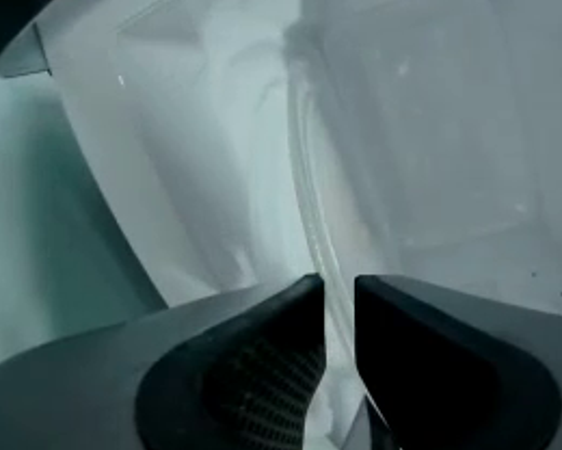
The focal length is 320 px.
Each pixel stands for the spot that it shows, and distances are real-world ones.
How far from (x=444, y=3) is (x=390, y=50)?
6.8 cm

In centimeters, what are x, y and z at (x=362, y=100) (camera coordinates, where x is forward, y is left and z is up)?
(28.7, -7.7, 11.6)

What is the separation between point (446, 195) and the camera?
1.059 feet

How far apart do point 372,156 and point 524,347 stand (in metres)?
0.276

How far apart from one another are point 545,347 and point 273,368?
6.5 centimetres

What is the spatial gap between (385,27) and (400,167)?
144mm

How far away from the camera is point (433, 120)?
28.3 cm

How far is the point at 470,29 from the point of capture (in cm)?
22.5

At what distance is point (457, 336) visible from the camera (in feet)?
0.226

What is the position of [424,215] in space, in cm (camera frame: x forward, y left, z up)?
(34.1, -15.5, 0.5)

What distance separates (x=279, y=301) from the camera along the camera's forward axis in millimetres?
95

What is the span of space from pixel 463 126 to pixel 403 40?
10.6 centimetres

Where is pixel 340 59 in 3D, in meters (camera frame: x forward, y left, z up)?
(0.267, -0.053, 0.149)

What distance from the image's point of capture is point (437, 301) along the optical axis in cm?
8.3

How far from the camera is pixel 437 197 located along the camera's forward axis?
1.070 feet

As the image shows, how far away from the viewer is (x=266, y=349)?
8.7 centimetres

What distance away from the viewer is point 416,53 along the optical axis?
0.252m
